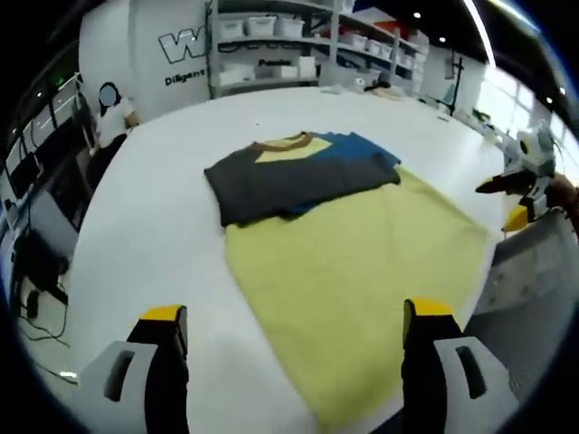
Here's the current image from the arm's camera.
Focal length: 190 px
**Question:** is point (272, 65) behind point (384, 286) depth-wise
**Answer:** yes

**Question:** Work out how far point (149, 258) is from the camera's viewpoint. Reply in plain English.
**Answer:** 186 mm, roughly.

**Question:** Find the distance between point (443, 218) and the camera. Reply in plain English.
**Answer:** 239 mm.

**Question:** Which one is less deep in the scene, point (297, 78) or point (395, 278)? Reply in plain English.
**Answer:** That's point (395, 278).

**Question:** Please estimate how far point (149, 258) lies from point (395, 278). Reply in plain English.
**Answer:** About 288 mm apart.

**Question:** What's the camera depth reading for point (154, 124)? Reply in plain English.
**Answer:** The depth is 616 mm.

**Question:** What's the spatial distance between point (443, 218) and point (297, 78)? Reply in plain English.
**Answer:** Looks like 2411 mm.

